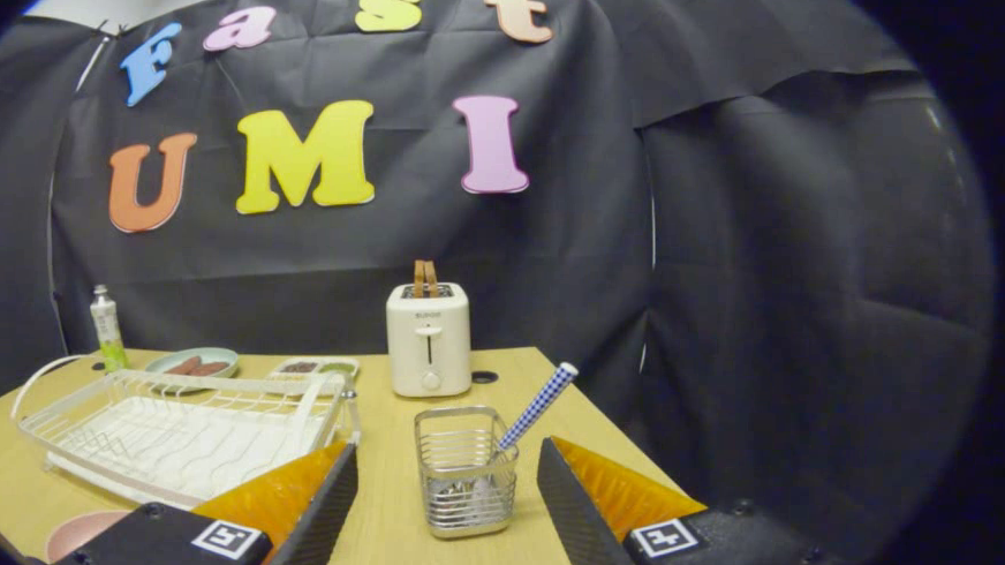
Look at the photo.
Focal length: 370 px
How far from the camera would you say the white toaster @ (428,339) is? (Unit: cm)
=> 52.0 cm
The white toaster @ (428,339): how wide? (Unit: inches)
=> 4.6 in
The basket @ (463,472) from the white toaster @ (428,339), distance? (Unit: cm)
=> 29.8 cm
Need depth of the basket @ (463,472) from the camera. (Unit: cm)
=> 23.4 cm
